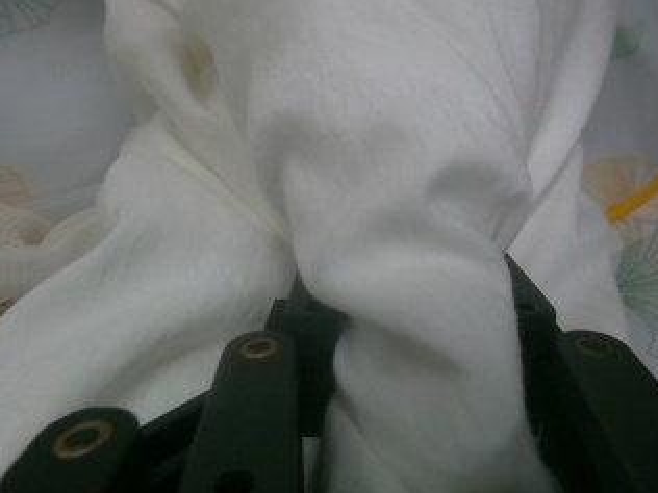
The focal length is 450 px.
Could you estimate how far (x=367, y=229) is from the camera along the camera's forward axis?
0.08 metres

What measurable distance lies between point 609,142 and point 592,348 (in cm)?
14.2

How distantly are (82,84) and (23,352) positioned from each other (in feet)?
0.33

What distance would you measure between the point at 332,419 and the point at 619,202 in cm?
15.0

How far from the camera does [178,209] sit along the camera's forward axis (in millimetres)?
102

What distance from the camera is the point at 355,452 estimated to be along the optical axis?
0.247ft

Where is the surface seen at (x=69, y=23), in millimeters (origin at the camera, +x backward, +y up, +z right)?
(-163, 78, -90)

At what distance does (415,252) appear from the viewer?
0.07 m

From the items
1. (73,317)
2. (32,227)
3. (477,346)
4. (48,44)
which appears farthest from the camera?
(48,44)

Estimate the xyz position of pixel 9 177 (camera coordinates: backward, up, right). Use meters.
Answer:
(-0.138, 0.020, -0.093)

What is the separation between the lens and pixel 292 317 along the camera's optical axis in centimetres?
8.1

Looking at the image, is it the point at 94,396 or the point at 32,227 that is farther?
the point at 32,227

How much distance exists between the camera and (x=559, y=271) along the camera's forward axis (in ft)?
0.38

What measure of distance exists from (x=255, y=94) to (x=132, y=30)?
0.162ft

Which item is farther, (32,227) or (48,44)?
(48,44)

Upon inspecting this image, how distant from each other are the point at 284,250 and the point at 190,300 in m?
0.02

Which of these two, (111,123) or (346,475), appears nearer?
(346,475)

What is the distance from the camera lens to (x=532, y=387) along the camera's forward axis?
0.07 metres

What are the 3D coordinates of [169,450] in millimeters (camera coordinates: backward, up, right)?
(-67, -30, -23)

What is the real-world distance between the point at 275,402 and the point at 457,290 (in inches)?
1.30

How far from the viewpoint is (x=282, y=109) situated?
0.279 feet

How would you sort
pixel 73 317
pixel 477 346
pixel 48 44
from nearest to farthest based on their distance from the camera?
pixel 477 346 → pixel 73 317 → pixel 48 44

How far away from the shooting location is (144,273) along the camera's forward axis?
96mm
